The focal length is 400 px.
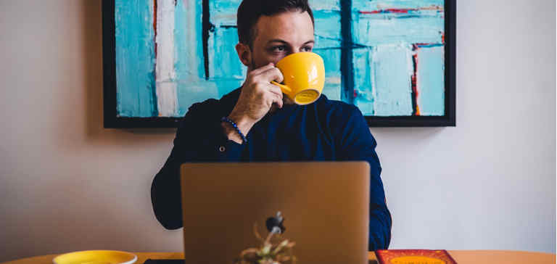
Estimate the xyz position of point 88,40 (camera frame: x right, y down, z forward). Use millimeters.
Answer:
(-780, -373, 1631)

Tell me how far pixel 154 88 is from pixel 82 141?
39 centimetres

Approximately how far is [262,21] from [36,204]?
124 centimetres

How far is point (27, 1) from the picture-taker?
5.41 ft

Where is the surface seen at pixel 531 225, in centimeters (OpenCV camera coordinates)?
(104, 38, 164)

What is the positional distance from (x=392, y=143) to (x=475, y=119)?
351 mm

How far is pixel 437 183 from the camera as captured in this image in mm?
1635

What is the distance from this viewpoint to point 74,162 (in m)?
1.66

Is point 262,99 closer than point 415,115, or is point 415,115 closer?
point 262,99

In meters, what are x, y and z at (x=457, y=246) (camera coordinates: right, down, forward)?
(0.74, 0.47, 1.65)

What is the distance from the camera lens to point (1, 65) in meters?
1.65

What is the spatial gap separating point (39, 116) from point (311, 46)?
120cm

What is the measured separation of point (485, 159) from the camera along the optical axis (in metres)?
1.62

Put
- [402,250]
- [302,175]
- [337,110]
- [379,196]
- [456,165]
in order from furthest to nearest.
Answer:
1. [456,165]
2. [337,110]
3. [379,196]
4. [402,250]
5. [302,175]

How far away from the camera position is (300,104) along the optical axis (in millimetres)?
1226

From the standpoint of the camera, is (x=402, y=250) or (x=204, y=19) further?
(x=204, y=19)

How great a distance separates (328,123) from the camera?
4.33 ft

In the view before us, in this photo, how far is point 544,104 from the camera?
5.26 ft

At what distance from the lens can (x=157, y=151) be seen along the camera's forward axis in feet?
5.38

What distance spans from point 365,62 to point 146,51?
34.1 inches

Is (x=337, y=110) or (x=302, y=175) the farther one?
(x=337, y=110)

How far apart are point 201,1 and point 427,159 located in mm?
1105

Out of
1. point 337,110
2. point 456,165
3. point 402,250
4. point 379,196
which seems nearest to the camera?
point 402,250
